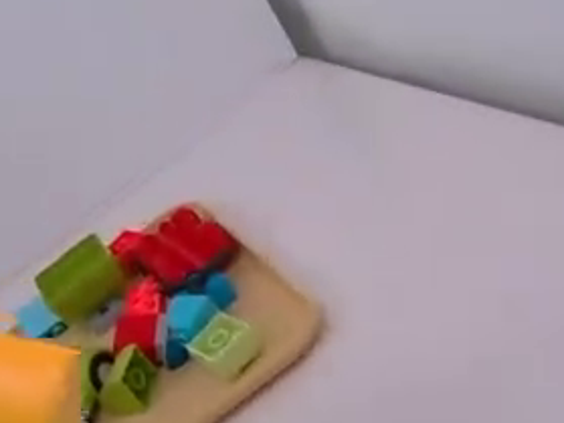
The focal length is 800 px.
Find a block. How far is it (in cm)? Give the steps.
Location: (229, 343)
Edge pixels: (208, 365), (247, 322)
Size in pixels = √((247 − 208)² + (365 − 322)²) = 58 px
Actual size ≈ 3.5 cm
Distance = focal length × actual size ÷ size in pixels = 800 × 3.5 ÷ 58 = 48.3 cm
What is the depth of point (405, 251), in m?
0.490
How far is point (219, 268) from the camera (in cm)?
56.9
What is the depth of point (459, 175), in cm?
51.9
